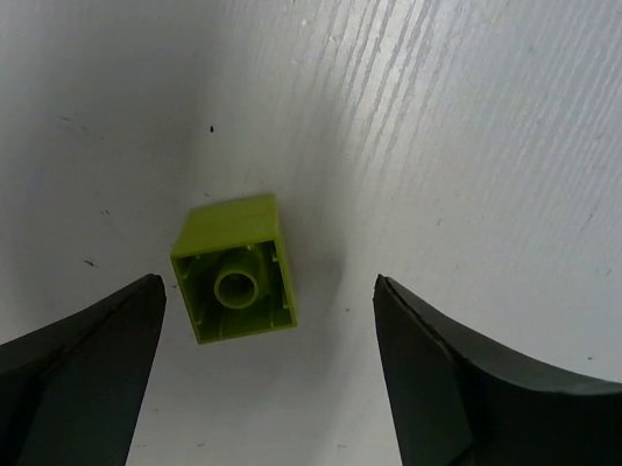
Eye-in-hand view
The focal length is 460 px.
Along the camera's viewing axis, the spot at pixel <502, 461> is 6.5 cm out.
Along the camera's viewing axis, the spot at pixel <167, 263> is 17.4 cm out.
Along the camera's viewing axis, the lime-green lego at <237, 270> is 13.2 cm out.
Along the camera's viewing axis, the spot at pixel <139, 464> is 21.3 cm out.
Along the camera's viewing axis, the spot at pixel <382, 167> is 16.7 cm out.
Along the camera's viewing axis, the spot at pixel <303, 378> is 20.1 cm out.
